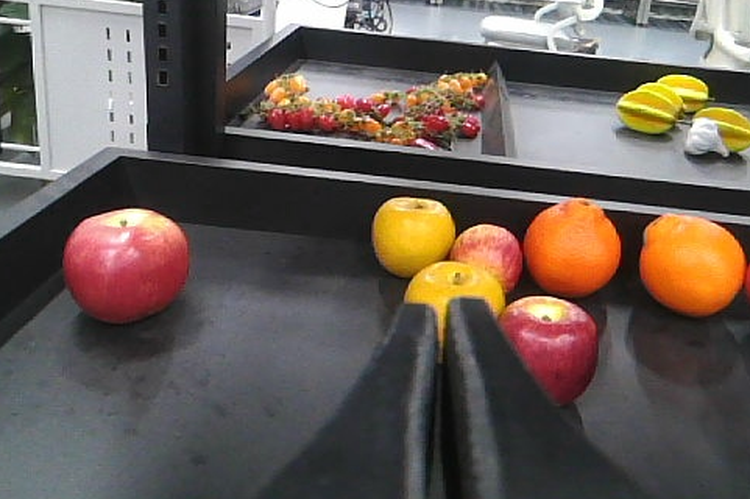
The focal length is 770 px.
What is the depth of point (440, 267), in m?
0.64
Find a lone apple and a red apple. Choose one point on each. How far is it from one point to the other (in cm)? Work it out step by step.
Lone apple: at (125, 264), depth: about 59.8 cm
Red apple: at (549, 346), depth: about 56.8 cm
Offset across the image: about 32.9 cm
Depth offset = 59.8 - 56.8 = 3.0 cm
Total distance = sqrt(offset across the image^2 + depth offset^2) = sqrt(32.9^2 + 3.0^2) = 33.0 cm
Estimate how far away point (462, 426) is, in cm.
8.8
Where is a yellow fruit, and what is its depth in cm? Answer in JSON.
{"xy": [448, 283], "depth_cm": 62.1}
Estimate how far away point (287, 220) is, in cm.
82.8
